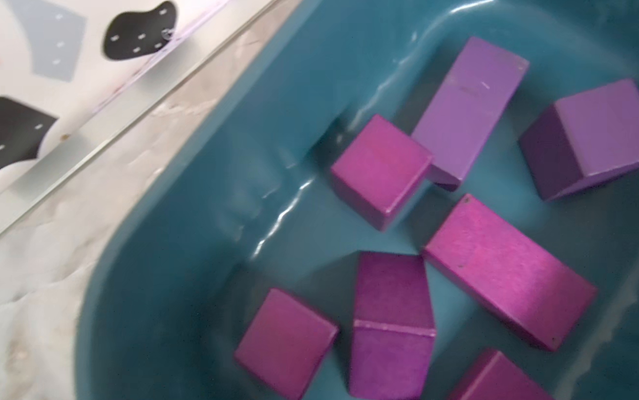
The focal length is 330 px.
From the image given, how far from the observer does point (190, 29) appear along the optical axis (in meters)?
0.22

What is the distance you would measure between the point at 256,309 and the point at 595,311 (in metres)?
0.15

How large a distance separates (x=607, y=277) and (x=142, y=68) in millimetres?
268

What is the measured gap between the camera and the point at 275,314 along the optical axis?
12.9 cm

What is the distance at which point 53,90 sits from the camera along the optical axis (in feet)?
0.62

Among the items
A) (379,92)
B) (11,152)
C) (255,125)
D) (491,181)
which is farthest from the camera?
(11,152)

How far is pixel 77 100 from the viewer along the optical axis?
202 millimetres

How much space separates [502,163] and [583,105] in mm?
34

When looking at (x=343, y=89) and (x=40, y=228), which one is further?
(x=40, y=228)

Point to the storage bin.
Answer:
[160, 284]

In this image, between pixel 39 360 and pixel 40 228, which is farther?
pixel 40 228

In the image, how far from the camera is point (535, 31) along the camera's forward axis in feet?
0.54

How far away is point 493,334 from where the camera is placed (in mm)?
136

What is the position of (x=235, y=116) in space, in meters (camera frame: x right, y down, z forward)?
(-0.029, -0.026, 0.117)

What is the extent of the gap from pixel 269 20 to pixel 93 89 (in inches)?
4.40

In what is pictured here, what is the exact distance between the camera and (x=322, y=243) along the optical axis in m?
0.15

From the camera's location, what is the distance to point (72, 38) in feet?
0.59

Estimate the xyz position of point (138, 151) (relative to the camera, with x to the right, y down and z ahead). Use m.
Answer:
(-0.097, -0.023, 0.179)
